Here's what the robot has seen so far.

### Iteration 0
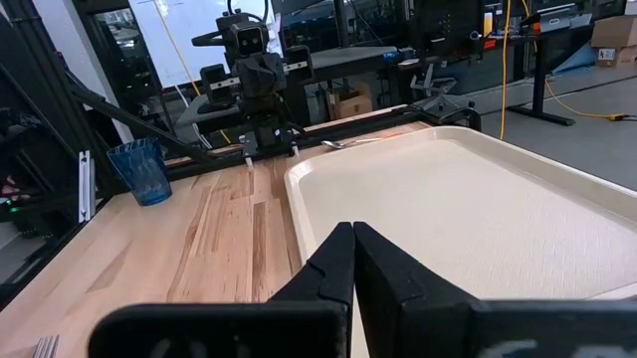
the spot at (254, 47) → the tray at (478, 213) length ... 45 cm
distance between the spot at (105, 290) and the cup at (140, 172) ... 26 cm
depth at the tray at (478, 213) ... 40 cm
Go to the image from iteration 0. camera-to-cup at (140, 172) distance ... 60 cm

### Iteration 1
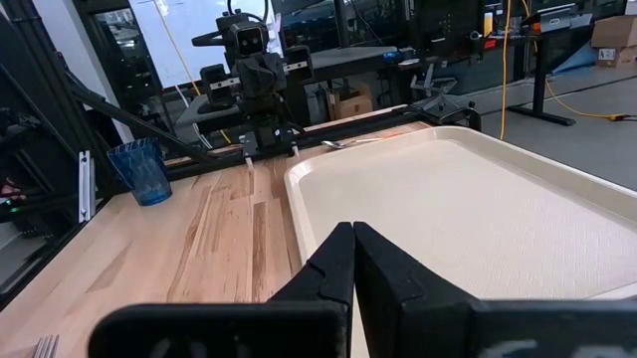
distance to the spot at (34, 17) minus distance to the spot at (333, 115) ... -298 cm
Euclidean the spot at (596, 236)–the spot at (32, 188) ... 100 cm
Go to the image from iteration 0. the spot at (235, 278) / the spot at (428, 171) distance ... 34 cm
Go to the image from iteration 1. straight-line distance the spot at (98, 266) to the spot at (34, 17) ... 46 cm
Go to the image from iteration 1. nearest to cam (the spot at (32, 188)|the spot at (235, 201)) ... the spot at (235, 201)
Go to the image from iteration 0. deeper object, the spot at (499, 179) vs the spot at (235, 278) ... the spot at (499, 179)
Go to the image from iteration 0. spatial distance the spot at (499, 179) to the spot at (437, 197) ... 10 cm
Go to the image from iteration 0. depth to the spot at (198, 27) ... 269 cm
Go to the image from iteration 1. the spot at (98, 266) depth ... 45 cm
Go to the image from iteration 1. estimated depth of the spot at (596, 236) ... 33 cm
